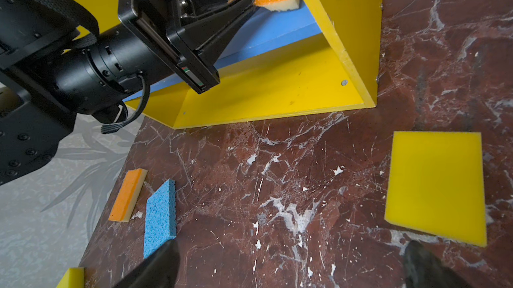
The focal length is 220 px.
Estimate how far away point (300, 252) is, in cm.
26.4
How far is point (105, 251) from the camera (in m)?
0.53
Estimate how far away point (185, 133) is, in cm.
54.7
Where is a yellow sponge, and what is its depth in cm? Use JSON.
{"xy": [436, 187], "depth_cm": 19.6}
